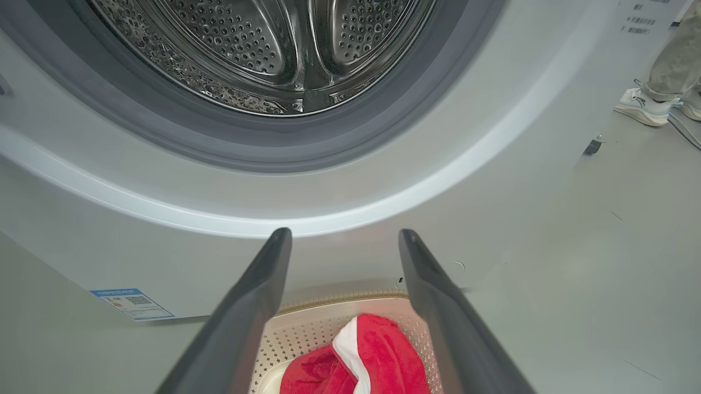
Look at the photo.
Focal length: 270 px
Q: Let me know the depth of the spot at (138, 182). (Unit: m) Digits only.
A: 0.238
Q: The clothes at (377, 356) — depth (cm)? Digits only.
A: 30.3
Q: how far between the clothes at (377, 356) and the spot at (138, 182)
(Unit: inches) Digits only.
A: 11.9
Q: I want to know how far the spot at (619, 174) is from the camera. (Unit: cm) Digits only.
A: 70.8
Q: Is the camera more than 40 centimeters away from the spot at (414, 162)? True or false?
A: false
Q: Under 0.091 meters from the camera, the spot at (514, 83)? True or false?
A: false
